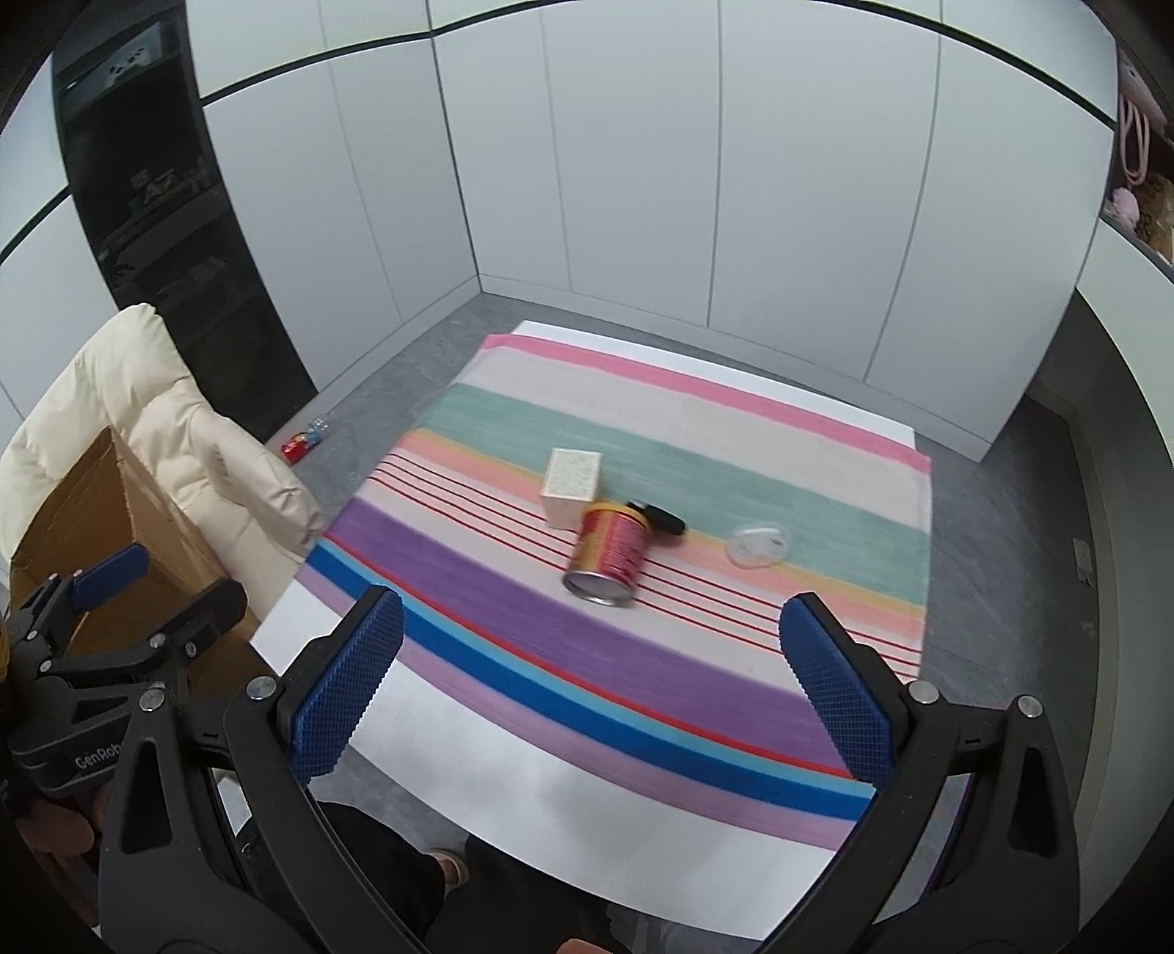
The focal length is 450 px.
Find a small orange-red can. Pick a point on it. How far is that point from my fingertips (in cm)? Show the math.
Where the fingertips would meet: at (591, 586), depth ~ 12.9 cm
Small orange-red can: at (605, 564), depth ~ 31.5 cm
Ahead = object depth - fingertip depth = 31.5 - 12.9 = 18.6 cm
Right of the fingertips ~ 1.2 cm
Down from the fingertips ~ 3.6 cm
Straight-line distance = sqrt(ahead**2 + right**2 + down**2) = sqrt(18.6**2 + 1.2**2 + 3.6**2) = 19.0 cm
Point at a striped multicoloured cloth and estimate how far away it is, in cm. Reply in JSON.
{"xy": [674, 697], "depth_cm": 29.5}
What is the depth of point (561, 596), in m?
0.357
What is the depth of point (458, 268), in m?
1.496
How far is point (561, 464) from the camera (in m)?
0.380
